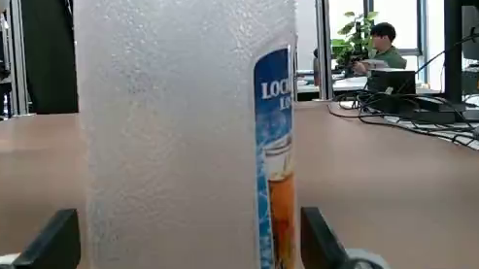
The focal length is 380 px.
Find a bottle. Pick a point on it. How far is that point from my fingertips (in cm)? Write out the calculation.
Where the fingertips would meet: pixel (193, 211), depth ≈ 15.6 cm
Bottle: pixel (186, 0), depth ≈ 11.9 cm
Ahead = object depth - fingertip depth = 11.9 - 15.6 = -3.7 cm
Right of the fingertips ≈ 0.0 cm
Down from the fingertips ≈ -8.0 cm
Straight-line distance = sqrt(ahead^2 + right^2 + down^2) = sqrt((-3.7)^2 + 0.0^2 + (-8.0)^2) = 8.8 cm
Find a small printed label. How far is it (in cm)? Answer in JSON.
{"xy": [272, 77], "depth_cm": 13.0}
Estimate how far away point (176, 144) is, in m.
0.12
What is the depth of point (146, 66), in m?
0.12
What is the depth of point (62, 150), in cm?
78.4
